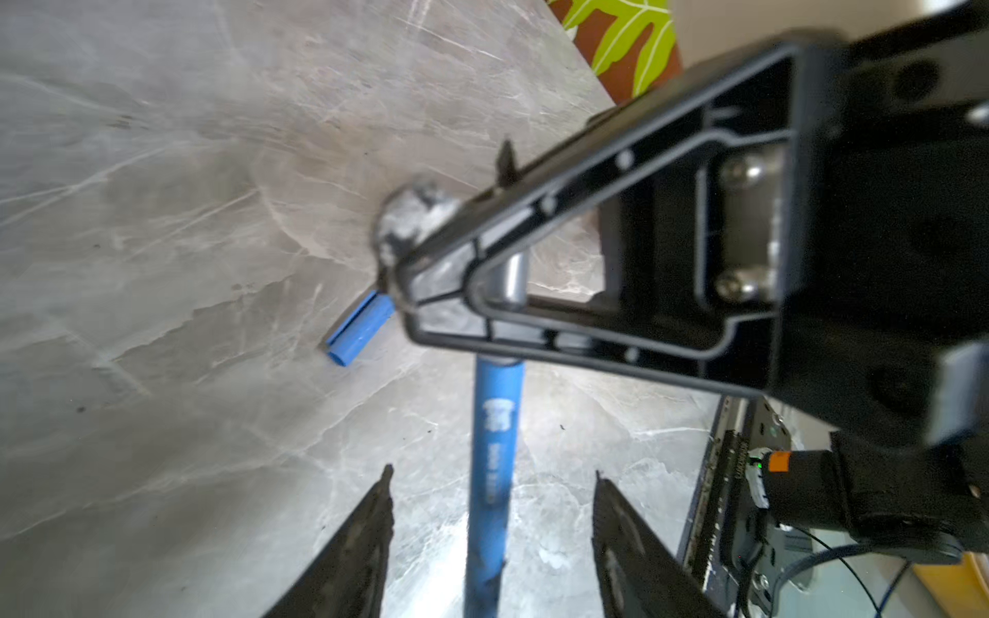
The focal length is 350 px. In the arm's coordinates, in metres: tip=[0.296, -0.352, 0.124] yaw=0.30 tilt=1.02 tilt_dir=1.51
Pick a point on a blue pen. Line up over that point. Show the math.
Blue pen: pixel (492, 454)
Where the gripper would land: (489, 506)
Error right in the picture ≈ -0.010 m
Error up in the picture ≈ 0.011 m
Picture right, in the arm's axes = (cos(yaw), sin(yaw)) = (cos(0.30), sin(0.30)) = (0.955, 0.296)
Picture up, in the arm's axes = (-sin(yaw), cos(yaw)) = (-0.296, 0.955)
Move = error right × picture right + error up × picture up = -0.010 × (0.955, 0.296) + 0.011 × (-0.296, 0.955) = (-0.013, 0.008) m
New position = tip + move = (0.296, -0.352) + (-0.013, 0.008) = (0.283, -0.344) m
Distance to move = √((-0.013)² + 0.008²) = 0.015 m
Lined up before the move (within 0.02 m)? 0.015 < 0.02, so yes
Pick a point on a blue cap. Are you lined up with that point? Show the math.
Blue cap: pixel (358, 331)
Where the gripper would land: (489, 506)
Error right in the picture ≈ -0.027 m
Error up in the picture ≈ 0.078 m
Picture right, in the arm's axes = (cos(yaw), sin(yaw)) = (cos(0.30), sin(0.30)) = (0.955, 0.296)
Picture up, in the arm's axes = (-sin(yaw), cos(yaw)) = (-0.296, 0.955)
Move = error right × picture right + error up × picture up = -0.027 × (0.955, 0.296) + 0.078 × (-0.296, 0.955) = (-0.049, 0.066) m
New position = tip + move = (0.296, -0.352) + (-0.049, 0.066) = (0.247, -0.286) m
Distance to move = √((-0.049)² + 0.066²) = 0.082 m
Lined up (within 0.02 m)? 0.082 ≥ 0.02, so no
